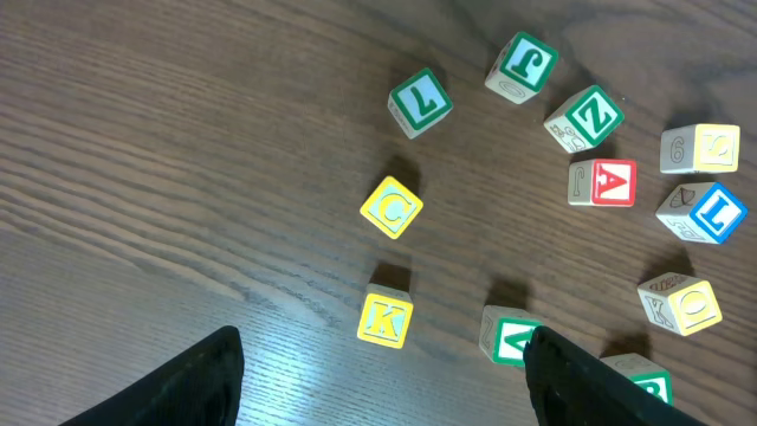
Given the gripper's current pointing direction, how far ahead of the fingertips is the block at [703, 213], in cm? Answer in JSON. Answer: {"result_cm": 15.4}
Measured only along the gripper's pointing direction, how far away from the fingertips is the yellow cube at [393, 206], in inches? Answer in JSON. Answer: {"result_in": 5.8}
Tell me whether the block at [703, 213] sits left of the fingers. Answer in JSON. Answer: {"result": false}
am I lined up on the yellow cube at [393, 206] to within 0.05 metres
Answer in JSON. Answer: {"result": true}
